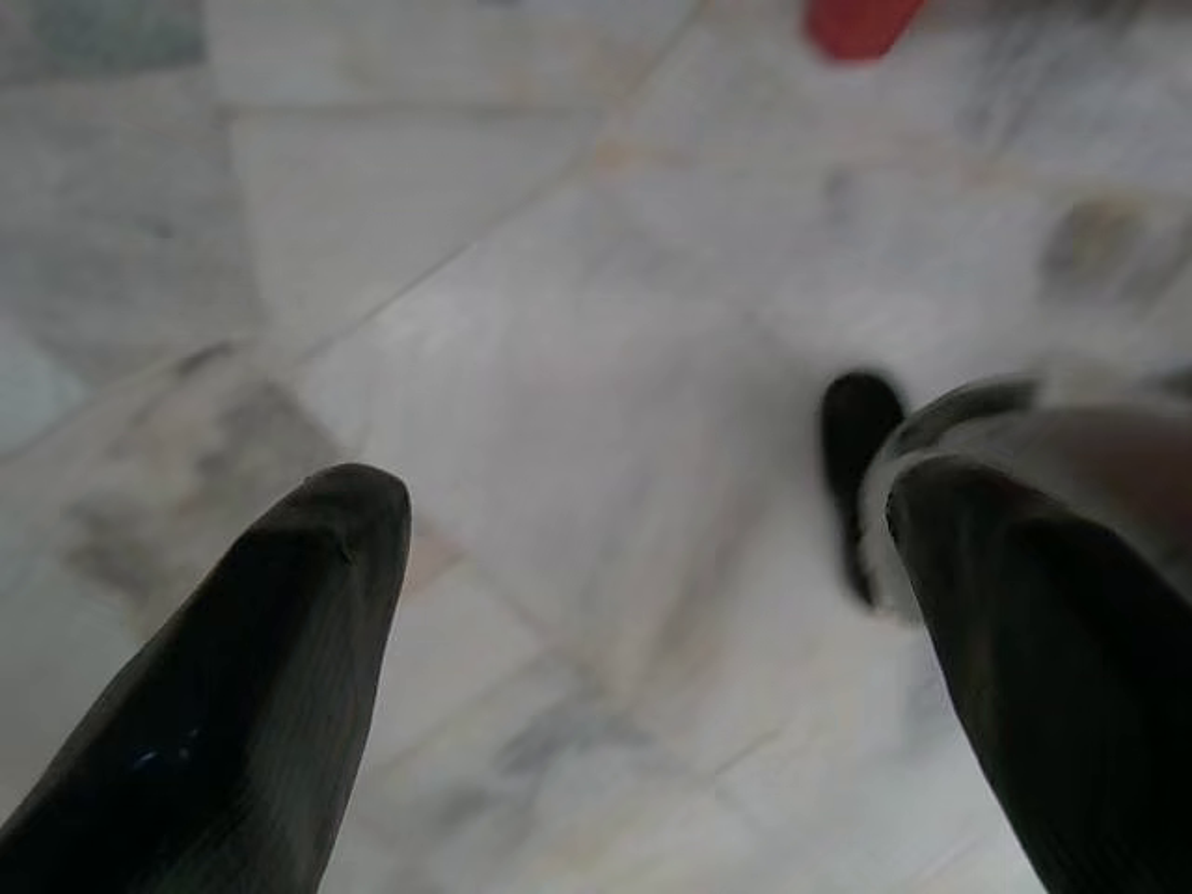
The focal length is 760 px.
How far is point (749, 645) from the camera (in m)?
0.651
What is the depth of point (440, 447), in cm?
67.0
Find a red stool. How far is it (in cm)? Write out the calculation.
Position in the image: (850, 28)
Edge pixels: (807, 30), (904, 30)
Size in pixels = 904 - 807 = 97 px
Real size: about 7.1 cm
Depth = focal length * real size / size in pixels = 760 * 7.1 / 97 = 55.6 cm
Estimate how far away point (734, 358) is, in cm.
62.4
